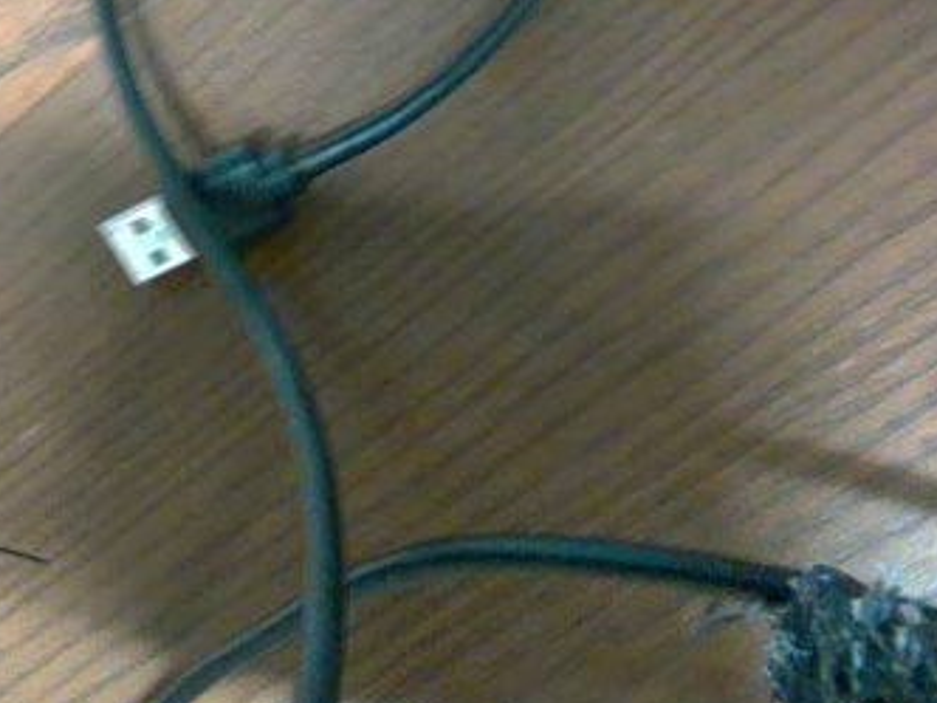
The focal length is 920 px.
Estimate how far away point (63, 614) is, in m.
0.161
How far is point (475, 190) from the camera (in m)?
0.148
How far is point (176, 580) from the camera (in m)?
0.155
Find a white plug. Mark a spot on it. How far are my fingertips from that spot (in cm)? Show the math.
Where the fingertips would meet: pixel (350, 679), depth ~ 9.5 cm
White plug: pixel (145, 238), depth ~ 15.8 cm
Ahead = object depth - fingertip depth = 15.8 - 9.5 = 6.3 cm
Right of the fingertips ~ -3.5 cm
Down from the fingertips ~ -5.3 cm
Distance = sqrt(ahead**2 + right**2 + down**2) = sqrt(6.3**2 + (-3.5)**2 + (-5.3)**2) = 8.9 cm
